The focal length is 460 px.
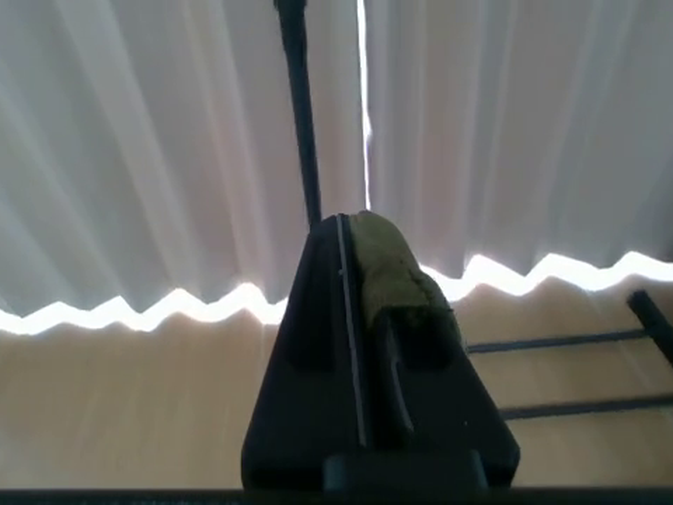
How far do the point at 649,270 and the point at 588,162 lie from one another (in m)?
0.350

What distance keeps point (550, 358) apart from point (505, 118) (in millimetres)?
480

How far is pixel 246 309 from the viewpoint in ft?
3.435

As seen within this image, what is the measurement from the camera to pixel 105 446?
2.735ft

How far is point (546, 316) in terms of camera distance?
991mm

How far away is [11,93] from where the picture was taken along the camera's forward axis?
0.702 metres

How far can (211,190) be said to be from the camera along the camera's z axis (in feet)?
2.814

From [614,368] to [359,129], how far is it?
67.1cm

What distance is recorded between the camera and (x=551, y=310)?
998 mm

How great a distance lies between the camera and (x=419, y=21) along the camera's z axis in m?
0.689

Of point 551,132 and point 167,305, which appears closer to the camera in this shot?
point 551,132

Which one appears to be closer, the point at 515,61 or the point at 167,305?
the point at 515,61

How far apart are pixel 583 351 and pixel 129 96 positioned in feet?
3.175

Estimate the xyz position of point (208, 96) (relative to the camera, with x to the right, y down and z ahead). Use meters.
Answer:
(-0.208, -0.253, 0.724)

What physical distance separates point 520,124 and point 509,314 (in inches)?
16.25

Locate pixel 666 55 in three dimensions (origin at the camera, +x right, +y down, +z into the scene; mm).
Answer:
(527, -315, 739)

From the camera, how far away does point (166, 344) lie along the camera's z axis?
3.261 ft

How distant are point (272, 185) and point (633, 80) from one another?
2.098 feet

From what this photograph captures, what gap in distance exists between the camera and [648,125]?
81.7cm

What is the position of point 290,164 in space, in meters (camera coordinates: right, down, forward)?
(-0.086, -0.163, 0.841)

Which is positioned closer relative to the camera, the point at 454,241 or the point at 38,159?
the point at 38,159
